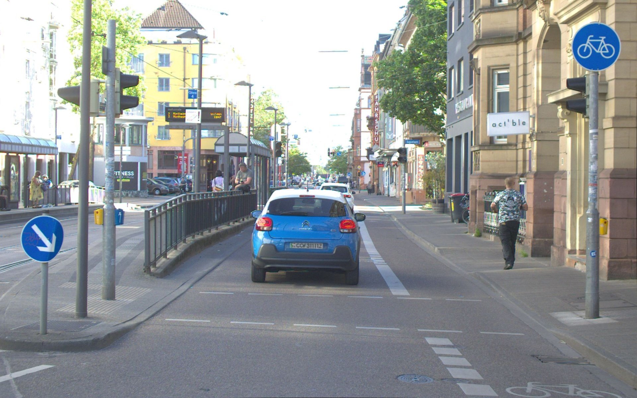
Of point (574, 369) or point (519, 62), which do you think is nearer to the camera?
point (574, 369)

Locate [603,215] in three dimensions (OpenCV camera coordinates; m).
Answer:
(5.20, 0.36, 20.56)

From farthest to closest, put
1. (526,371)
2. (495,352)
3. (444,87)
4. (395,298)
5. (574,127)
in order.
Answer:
(444,87), (574,127), (395,298), (495,352), (526,371)

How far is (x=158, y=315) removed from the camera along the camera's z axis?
1196 cm

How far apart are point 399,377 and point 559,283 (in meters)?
9.46

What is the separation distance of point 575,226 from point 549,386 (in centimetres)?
1376

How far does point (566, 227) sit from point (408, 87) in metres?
38.5

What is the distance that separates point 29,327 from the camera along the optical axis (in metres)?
9.82

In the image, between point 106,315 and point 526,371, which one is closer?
point 526,371

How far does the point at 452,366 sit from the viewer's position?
896cm

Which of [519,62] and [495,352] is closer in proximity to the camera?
[495,352]

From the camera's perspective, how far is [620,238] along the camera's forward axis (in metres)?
18.2

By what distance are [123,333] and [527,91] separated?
2298 cm

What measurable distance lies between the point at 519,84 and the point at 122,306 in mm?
21056

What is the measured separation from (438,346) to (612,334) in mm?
2003

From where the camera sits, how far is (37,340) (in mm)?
9645

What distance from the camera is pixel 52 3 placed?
3145 inches

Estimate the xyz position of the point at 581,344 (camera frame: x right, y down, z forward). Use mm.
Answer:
(2626, 1473, 11255)

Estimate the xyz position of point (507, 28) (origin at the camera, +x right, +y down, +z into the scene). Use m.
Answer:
(5.36, -4.64, 31.96)

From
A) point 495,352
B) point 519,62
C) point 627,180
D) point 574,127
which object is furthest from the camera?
point 519,62

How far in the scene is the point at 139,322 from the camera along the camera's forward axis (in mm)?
11003

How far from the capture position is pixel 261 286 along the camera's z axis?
16.4 meters

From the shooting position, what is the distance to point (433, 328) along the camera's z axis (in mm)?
11773
